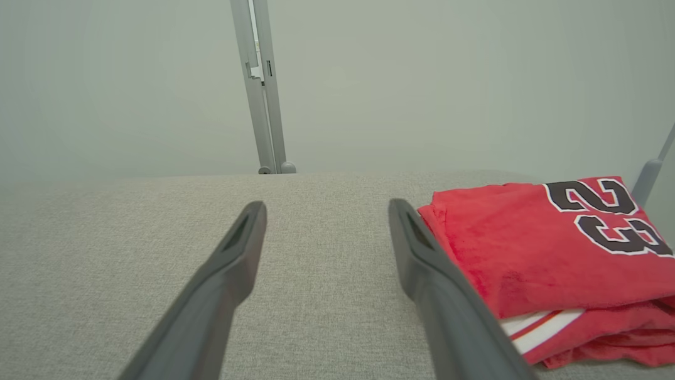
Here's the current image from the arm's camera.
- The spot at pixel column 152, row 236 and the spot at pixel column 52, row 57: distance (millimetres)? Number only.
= 697
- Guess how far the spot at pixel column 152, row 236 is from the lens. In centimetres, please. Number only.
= 35.2
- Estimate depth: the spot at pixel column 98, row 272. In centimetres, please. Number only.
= 30.3
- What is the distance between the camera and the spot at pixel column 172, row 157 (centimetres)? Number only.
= 81.5
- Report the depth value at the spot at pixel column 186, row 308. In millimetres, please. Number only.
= 67
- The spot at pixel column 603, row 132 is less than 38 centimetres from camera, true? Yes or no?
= no
